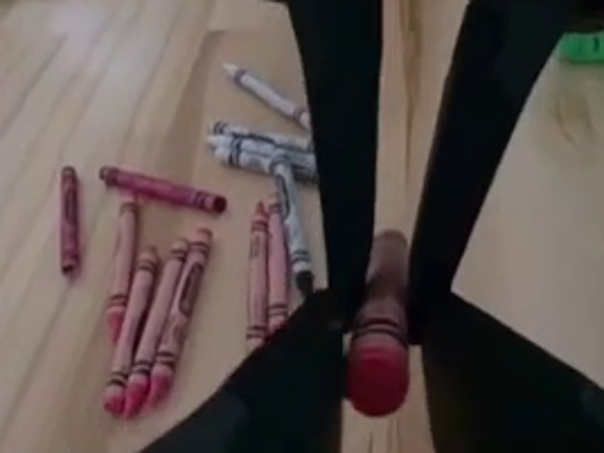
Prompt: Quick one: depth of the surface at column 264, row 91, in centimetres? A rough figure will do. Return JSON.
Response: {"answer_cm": 42}

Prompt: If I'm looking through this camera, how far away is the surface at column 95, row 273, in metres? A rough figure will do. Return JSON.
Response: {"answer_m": 0.36}

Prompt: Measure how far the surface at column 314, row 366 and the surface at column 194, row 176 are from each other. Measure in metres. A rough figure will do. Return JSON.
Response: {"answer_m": 0.32}

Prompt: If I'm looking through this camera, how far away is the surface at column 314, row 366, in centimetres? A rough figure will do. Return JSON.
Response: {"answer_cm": 8}

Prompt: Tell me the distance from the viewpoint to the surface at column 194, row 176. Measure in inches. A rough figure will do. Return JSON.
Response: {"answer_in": 15}

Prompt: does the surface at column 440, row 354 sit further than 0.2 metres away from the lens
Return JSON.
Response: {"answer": false}

